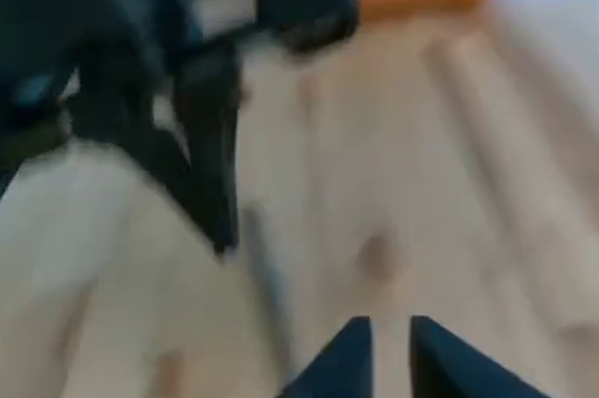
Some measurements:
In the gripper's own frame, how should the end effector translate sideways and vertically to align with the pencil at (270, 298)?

Left 50 millimeters, down 56 millimeters.

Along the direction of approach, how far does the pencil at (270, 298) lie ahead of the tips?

133 millimeters.

